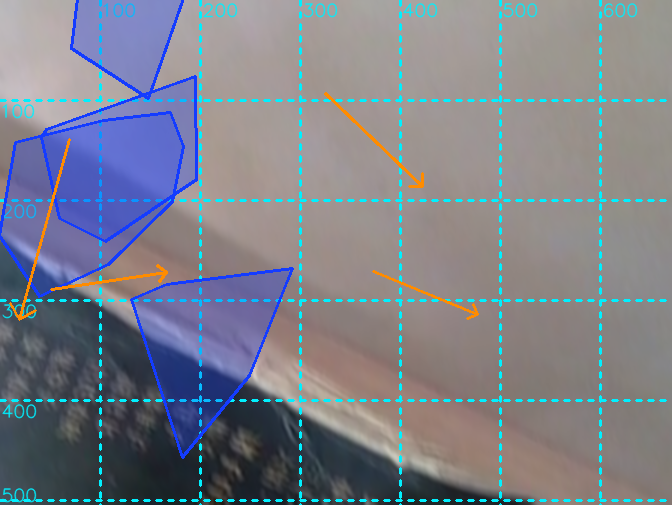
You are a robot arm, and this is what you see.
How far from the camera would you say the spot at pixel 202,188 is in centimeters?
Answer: I'd say 8.7 cm.
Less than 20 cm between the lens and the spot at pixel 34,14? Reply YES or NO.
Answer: YES.
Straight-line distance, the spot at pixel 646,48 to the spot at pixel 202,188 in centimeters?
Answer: Somewhere around 4.2 cm.
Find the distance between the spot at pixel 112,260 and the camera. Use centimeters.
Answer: The camera is 8.5 cm from the spot at pixel 112,260.
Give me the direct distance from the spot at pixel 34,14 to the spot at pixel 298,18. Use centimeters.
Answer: Roughly 2.6 cm in a straight line.
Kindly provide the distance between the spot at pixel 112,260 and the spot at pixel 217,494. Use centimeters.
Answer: That's roughly 2.6 cm.
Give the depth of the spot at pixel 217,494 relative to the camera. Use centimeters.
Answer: About 8.7 cm.
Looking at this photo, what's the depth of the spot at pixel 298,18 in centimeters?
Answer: 8.3 cm from the camera.
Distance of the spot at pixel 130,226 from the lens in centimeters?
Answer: Estimated at 8.8 cm.
